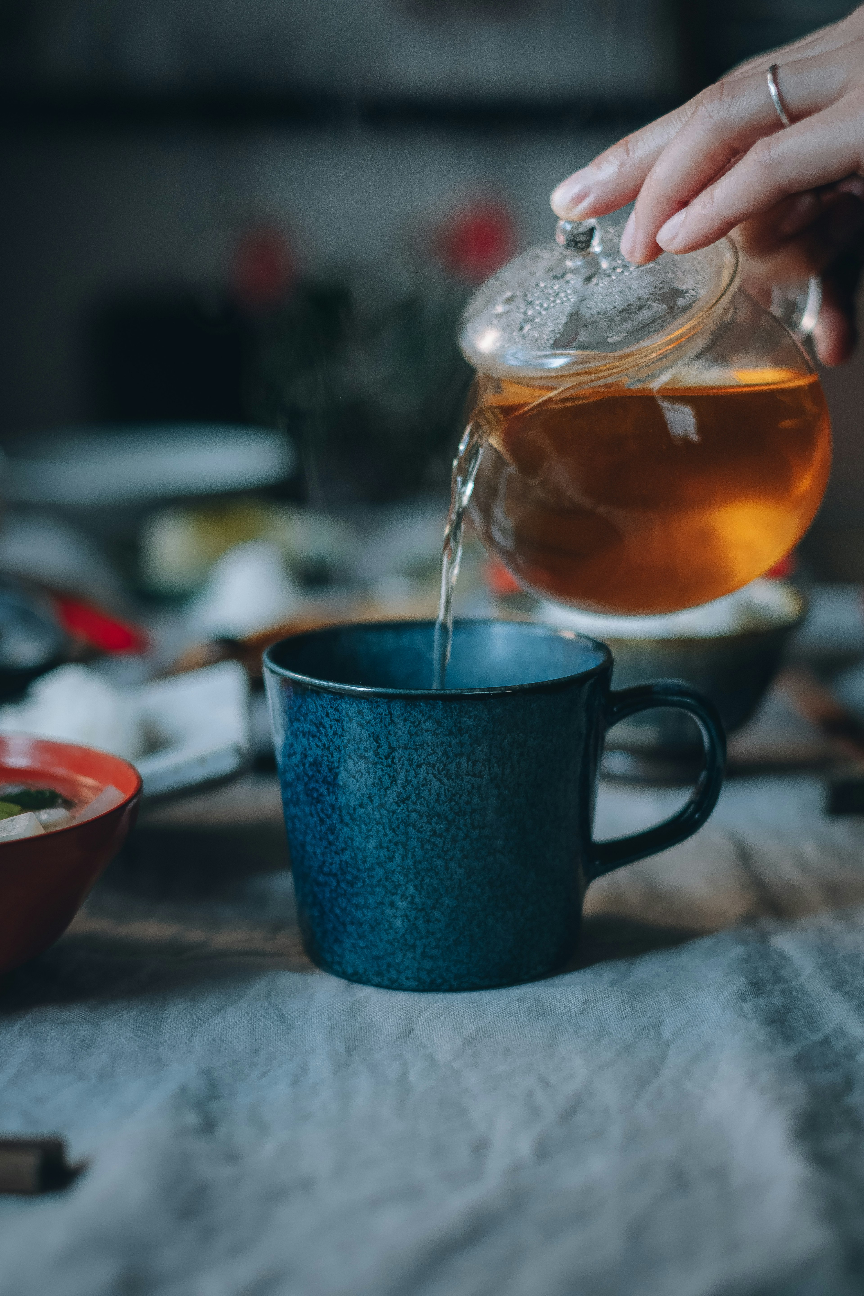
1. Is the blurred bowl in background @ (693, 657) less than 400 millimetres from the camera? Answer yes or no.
No
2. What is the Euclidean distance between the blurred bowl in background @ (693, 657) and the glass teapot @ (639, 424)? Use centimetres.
Around 14.6 centimetres
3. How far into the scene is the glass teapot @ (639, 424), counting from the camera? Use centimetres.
Around 48.1 centimetres
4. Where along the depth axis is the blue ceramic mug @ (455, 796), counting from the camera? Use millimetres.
Around 458 millimetres
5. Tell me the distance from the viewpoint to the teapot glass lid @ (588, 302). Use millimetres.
Around 484 millimetres
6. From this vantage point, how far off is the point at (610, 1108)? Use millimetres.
Around 430 millimetres
